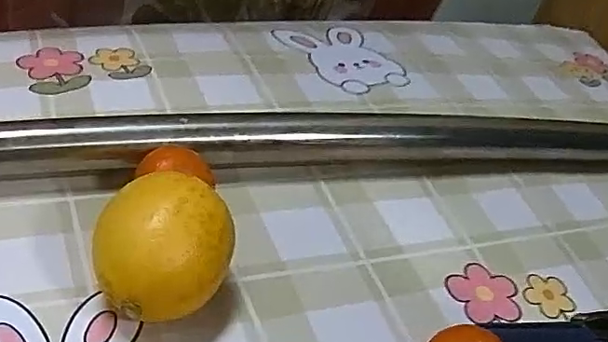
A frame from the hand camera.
The lemon at 162,239 appears at a camera distance of 26 cm.
Measured across, the lemon at 162,239 comes to 6 cm.
